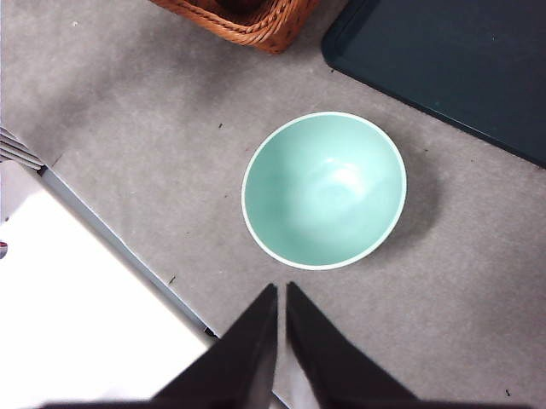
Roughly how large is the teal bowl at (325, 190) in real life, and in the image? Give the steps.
Actual span ≈ 12.2 cm
Edge pixels: (241, 190), (406, 190)
Span in the image = 406 - 241 = 165 px
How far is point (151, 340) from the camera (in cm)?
34.7
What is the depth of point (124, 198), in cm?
40.3
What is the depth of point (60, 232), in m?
0.421
